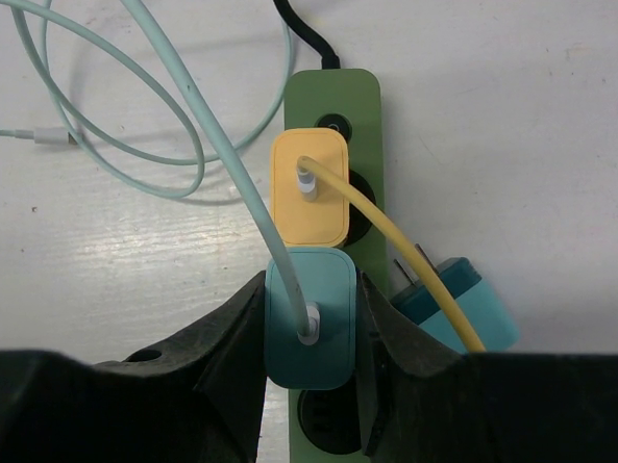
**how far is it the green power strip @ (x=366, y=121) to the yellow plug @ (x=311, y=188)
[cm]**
6.9 cm

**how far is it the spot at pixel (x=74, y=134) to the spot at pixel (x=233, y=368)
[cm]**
19.2 cm

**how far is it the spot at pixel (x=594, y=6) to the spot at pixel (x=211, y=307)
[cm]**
26.3 cm

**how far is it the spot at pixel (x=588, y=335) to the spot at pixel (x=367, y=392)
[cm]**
16.1 cm

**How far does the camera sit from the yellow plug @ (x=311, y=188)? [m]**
0.137 m

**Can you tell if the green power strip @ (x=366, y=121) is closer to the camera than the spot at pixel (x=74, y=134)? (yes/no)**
yes

